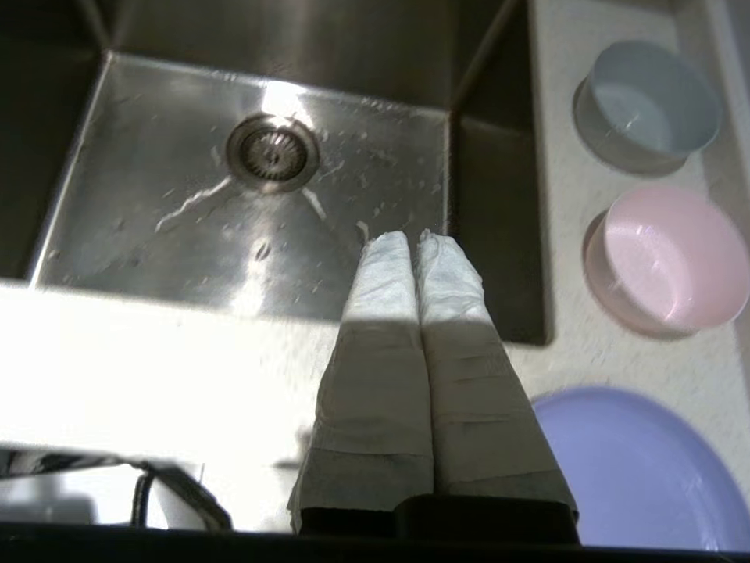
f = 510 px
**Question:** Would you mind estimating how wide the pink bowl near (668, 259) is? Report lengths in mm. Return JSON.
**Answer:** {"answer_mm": 131}

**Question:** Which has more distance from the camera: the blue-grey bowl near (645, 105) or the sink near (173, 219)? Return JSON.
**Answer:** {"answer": "sink"}

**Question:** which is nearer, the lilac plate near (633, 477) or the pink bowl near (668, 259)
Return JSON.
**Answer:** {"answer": "lilac plate"}

